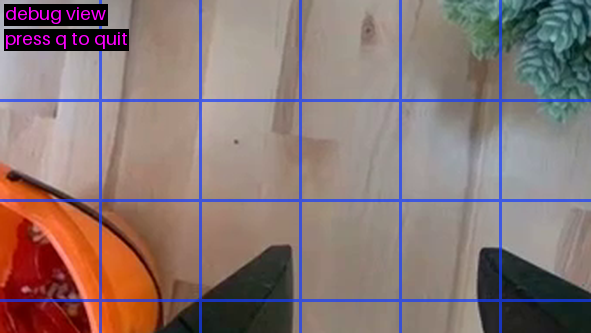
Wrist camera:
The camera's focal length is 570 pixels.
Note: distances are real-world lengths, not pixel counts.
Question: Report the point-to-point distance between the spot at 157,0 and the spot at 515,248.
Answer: 25.8 centimetres.

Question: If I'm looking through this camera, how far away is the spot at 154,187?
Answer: 34.5 centimetres.

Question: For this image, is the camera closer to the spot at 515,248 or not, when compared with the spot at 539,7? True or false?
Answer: False.

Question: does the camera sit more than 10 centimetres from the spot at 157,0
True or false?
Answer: True.

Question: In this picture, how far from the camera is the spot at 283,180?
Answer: 33.6 centimetres.

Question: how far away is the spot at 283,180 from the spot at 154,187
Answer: 7.8 centimetres.

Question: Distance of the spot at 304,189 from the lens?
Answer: 33.4 centimetres.

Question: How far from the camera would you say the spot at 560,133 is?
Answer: 31.6 centimetres.

